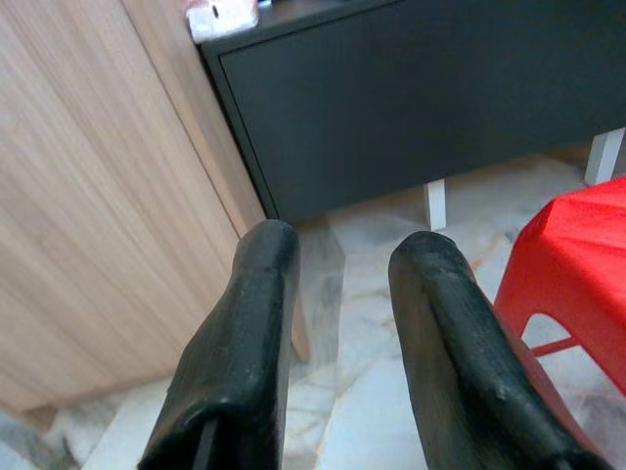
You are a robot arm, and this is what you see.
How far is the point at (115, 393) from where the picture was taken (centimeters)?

80.2 centimeters.

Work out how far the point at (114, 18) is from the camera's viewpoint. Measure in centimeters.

36.0 centimeters.

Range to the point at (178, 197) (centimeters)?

48.8 centimeters.

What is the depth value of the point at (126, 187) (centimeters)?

47.0 centimeters.

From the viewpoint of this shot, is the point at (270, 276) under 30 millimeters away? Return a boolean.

False

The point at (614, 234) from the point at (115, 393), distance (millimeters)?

875 millimeters.

